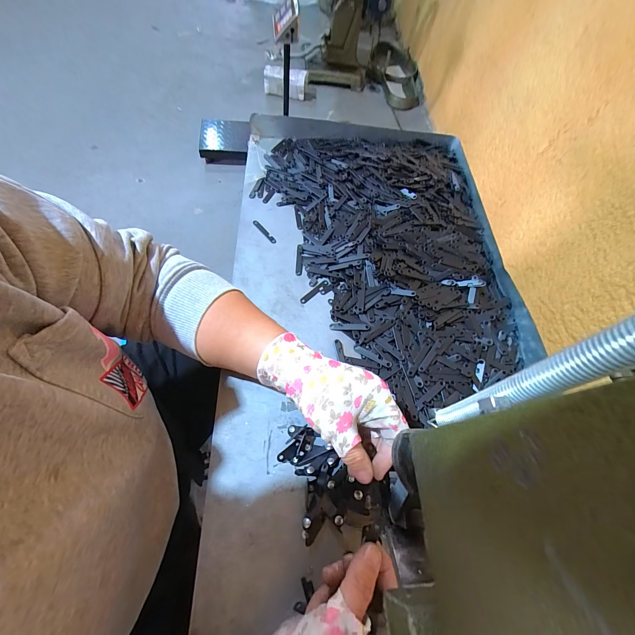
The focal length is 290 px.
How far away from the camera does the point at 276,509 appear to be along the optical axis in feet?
0.931

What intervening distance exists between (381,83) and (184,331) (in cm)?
254.6

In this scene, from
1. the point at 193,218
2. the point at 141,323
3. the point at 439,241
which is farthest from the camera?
the point at 193,218

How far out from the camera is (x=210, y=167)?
1.631m

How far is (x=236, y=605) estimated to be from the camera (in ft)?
0.819

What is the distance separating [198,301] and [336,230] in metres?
0.249

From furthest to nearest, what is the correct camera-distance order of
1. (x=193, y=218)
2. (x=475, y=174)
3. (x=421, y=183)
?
(x=193, y=218) > (x=475, y=174) > (x=421, y=183)

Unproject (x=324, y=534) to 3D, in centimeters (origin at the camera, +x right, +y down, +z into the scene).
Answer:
(0.6, 20.7, 27.7)

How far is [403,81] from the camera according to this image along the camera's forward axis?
2.176 meters

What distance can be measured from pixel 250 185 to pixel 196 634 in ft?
1.783

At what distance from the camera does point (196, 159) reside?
5.324 ft

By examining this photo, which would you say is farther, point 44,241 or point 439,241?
point 439,241

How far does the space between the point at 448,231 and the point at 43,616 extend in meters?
0.544

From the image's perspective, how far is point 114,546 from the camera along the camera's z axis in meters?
0.227

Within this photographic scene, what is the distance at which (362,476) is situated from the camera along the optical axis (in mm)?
251

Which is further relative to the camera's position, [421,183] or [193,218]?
[193,218]

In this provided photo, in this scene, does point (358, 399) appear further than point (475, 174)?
No

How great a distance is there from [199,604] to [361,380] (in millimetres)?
232

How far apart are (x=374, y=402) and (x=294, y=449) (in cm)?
11.5

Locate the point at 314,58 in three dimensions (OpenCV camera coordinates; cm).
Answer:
(-2.2, -177.0, 198.7)

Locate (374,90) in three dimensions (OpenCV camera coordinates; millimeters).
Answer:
(398, -1591, 2037)

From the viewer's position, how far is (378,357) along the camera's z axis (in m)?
0.366

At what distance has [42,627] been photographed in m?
0.169
